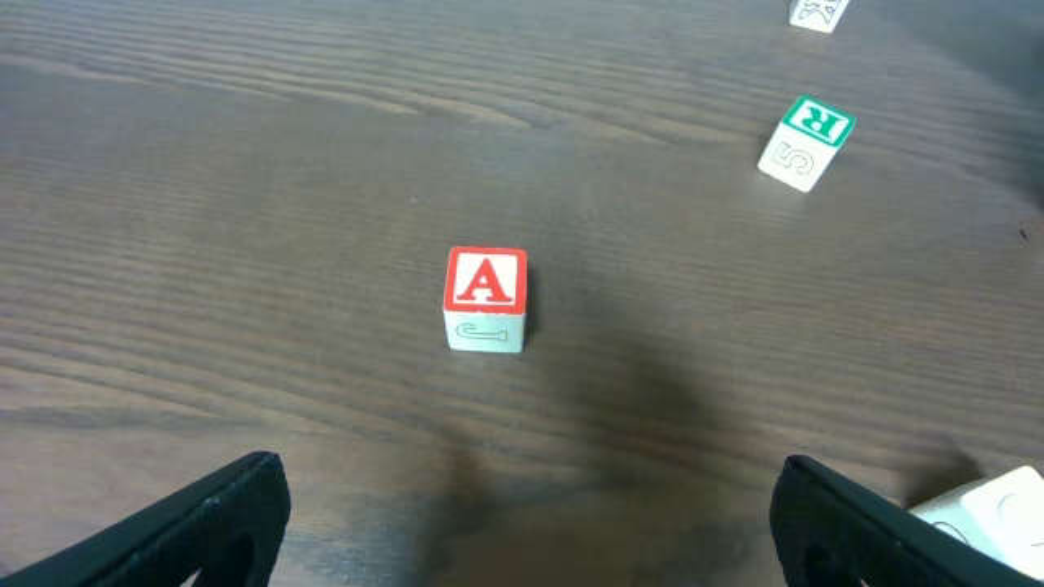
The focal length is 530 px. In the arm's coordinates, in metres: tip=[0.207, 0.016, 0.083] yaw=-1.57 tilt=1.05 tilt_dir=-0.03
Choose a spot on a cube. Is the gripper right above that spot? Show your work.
Cube: at (987, 512)
Spot straight below the gripper: (508, 559)
Gap right in the image ≈ 0.145 m
Gap up in the image ≈ 0.010 m
Image right, in the arm's axes = (cos(yaw), sin(yaw)) = (cos(-1.57), sin(-1.57)) = (0.001, -1.000)
Image up, in the arm's axes = (-sin(yaw), cos(yaw)) = (1.000, 0.001)
Move = gap right · image right + gap up · image up = 0.145 · (0.001, -1.000) + 0.010 · (1.000, 0.001) = (0.010, -0.145) m
Goal = tip + move = (0.207, 0.016) + (0.010, -0.145) = (0.217, -0.129) m
Distance to move = √(0.010² + (-0.145)²) = 0.145 m
Lined up (within 0.02 m)? 0.145 ≥ 0.02, so no
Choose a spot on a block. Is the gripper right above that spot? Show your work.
Block: at (483, 299)
Spot straight below the gripper: (508, 559)
Gap right in the image ≈ -0.012 m
Gap up in the image ≈ 0.081 m
Image right, in the arm's axes = (cos(yaw), sin(yaw)) = (cos(-1.57), sin(-1.57)) = (0.001, -1.000)
Image up, in the arm's axes = (-sin(yaw), cos(yaw)) = (1.000, 0.001)
Move = gap right · image right + gap up · image up = -0.012 · (0.001, -1.000) + 0.081 · (1.000, 0.001) = (0.081, 0.012) m
Goal = tip + move = (0.207, 0.016) + (0.081, 0.012) = (0.288, 0.028) m
Distance to move = √(0.081² + 0.012²) = 0.082 m
Lined up (within 0.02 m)? 0.082 ≥ 0.02, so no
